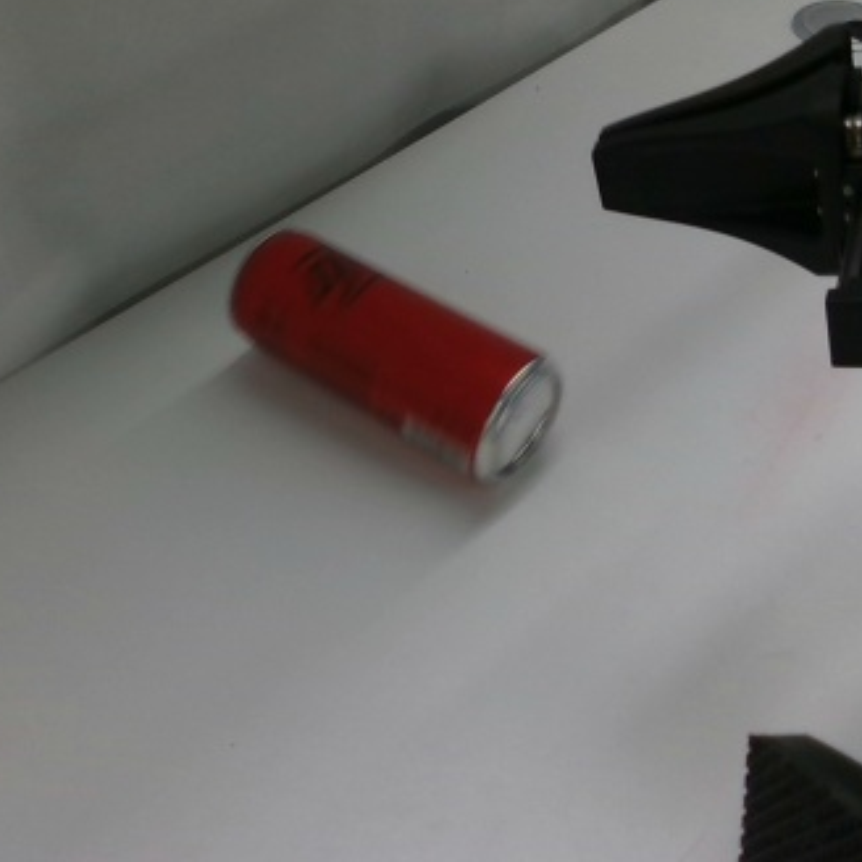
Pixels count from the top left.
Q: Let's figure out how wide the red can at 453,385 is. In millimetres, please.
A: 47 mm
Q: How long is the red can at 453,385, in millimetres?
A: 138 mm
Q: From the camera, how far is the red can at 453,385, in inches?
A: 17.0 in
